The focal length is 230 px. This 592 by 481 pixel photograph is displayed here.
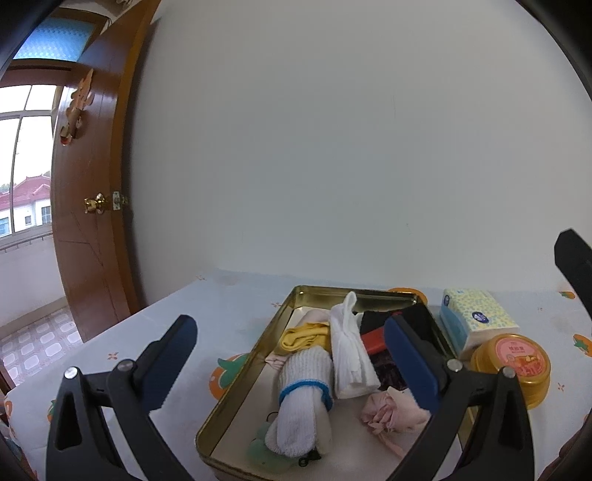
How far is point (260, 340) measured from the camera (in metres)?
0.213

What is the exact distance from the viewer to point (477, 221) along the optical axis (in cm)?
35.4

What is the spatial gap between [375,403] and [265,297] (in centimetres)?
29.6

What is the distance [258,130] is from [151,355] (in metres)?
0.505

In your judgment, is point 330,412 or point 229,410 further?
point 330,412

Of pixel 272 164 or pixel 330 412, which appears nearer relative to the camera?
pixel 330 412

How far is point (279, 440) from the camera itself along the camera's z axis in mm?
113

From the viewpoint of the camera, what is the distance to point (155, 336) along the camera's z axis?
275mm

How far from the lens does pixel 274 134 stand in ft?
1.476

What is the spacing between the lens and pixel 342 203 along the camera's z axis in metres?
0.446

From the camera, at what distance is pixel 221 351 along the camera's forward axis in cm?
26.1

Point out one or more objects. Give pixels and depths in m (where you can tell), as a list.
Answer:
- round gold container [518,363]
- yellow garment [305,335]: 0.216 m
- table [229,307]: 0.377 m
- gold metal tin [237,374]
- rolled white sock [302,400]: 0.145 m
- tissue pack [477,318]: 0.206 m

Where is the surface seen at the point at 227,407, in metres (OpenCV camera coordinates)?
(-0.048, 0.119, 0.141)

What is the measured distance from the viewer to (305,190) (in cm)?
46.2

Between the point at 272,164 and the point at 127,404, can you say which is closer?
the point at 127,404

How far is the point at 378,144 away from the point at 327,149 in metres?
0.106

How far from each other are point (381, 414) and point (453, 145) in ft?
1.572

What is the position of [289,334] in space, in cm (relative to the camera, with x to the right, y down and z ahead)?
(0.0, 7.9, 21.4)
